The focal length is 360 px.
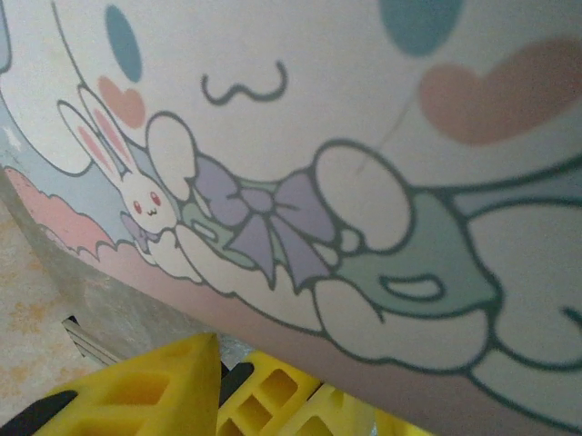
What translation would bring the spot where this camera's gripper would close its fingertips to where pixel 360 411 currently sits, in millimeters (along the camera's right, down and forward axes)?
(21, 28, 20)

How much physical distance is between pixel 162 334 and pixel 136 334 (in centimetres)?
6.7

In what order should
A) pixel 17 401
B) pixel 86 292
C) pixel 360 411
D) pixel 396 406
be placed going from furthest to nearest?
pixel 17 401
pixel 86 292
pixel 360 411
pixel 396 406

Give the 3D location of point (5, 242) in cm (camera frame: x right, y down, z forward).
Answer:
(-42.5, 4.0, 51.7)

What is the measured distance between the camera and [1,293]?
0.519 m

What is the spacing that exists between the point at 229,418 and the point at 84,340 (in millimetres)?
545

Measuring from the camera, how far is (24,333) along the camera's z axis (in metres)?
0.545

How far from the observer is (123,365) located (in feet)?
0.236

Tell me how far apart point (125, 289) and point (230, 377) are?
232 mm

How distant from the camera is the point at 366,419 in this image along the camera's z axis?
0.115 meters

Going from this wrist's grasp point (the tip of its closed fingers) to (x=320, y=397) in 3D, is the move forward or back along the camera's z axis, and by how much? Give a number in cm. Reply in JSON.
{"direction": "forward", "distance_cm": 2.0}

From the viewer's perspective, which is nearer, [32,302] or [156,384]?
[156,384]

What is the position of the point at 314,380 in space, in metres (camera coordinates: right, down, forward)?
(0.006, 0.055, 0.118)

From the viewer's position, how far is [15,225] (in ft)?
1.719

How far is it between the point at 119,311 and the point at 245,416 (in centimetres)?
29.2

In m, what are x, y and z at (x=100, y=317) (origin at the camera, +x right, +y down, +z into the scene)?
(-0.231, 0.122, 0.420)

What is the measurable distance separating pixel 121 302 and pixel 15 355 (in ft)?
1.159

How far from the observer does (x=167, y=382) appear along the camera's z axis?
0.225ft

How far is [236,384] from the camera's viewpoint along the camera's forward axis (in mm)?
121

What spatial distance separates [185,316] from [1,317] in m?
0.445

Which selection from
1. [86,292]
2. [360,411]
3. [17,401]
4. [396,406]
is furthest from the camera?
[17,401]

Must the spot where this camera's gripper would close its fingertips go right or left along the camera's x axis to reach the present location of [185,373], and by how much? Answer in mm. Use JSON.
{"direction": "left", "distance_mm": 22}

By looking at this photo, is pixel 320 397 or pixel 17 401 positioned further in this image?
pixel 17 401

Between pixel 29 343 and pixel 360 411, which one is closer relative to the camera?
pixel 360 411

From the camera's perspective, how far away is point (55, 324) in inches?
22.72

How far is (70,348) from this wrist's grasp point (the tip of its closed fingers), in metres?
0.663

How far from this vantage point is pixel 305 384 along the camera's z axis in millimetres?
118
